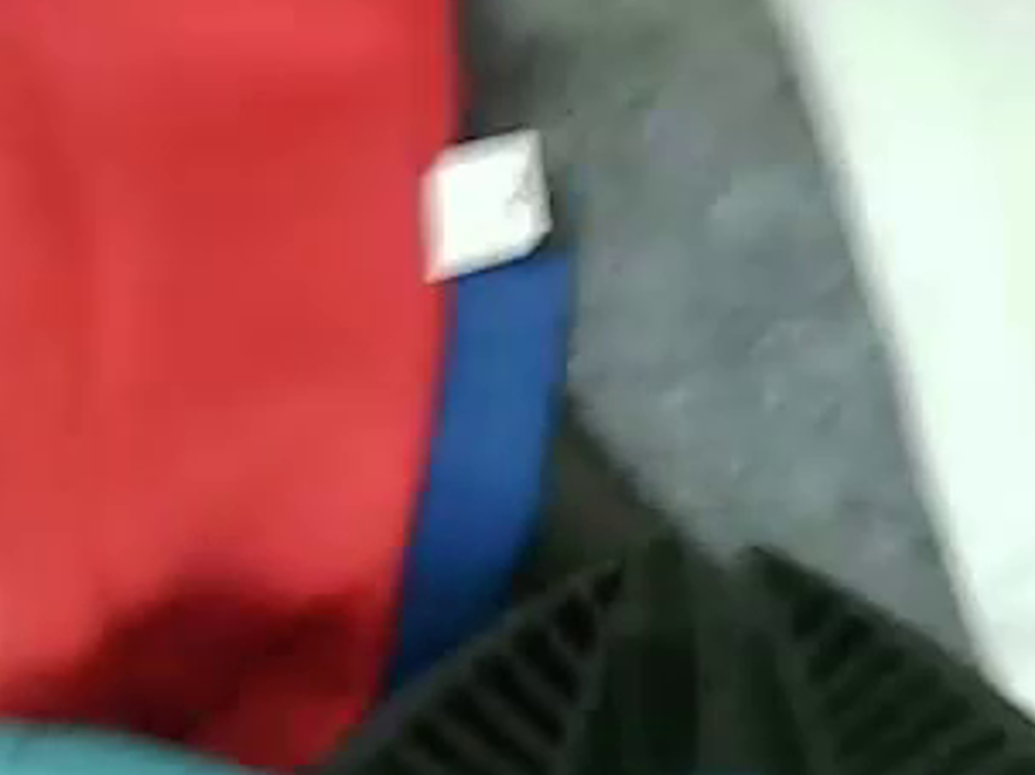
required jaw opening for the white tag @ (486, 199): 16mm.
